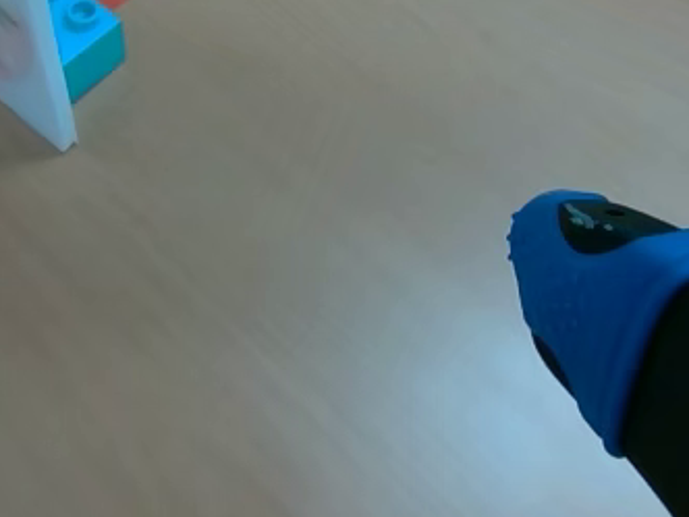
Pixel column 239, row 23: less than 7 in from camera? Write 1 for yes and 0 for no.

0

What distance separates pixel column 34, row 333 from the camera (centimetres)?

22.1 cm.

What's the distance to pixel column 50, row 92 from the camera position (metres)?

0.211 m.

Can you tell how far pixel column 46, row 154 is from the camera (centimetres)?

24.0 cm.

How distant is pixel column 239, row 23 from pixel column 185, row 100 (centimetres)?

3.5 cm.

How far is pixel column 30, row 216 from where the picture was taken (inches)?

9.1 in.

